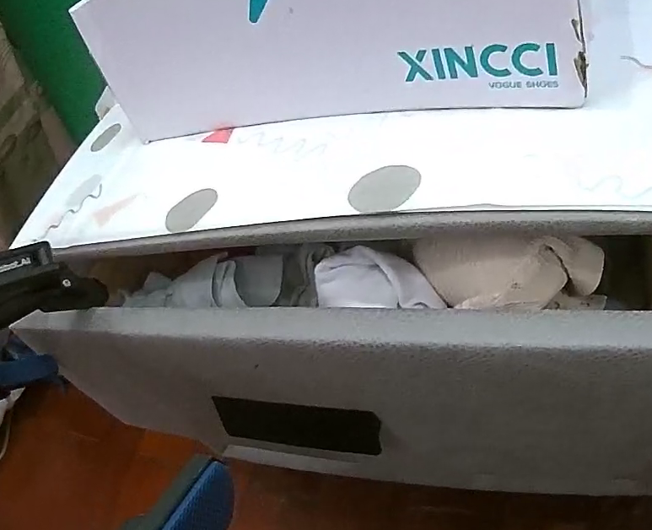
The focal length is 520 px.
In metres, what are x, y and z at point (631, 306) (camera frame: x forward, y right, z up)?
(0.216, 0.145, -0.019)

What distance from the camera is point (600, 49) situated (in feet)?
0.76

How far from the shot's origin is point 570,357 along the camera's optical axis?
163 millimetres

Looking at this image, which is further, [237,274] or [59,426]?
[59,426]

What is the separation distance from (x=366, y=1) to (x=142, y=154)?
191mm

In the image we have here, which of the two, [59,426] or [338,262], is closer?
[338,262]

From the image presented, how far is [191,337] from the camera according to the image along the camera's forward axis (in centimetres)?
23.4

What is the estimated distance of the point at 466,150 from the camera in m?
0.21

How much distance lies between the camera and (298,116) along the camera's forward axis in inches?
10.74

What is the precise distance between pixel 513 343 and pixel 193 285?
0.661 feet

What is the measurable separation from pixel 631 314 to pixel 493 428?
8.9 cm

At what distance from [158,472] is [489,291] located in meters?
0.67

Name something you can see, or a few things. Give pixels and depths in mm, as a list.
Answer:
- white XINCCI shoe box [352,21]: 214 mm
- open drawer [412,359]: 191 mm

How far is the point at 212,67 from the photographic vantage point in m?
0.27

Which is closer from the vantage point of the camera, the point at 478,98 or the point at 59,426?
the point at 478,98

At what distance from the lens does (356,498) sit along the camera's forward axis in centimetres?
56.9

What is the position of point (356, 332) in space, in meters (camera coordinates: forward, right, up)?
(0.197, 0.011, -0.026)

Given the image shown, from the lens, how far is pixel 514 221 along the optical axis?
0.581 feet
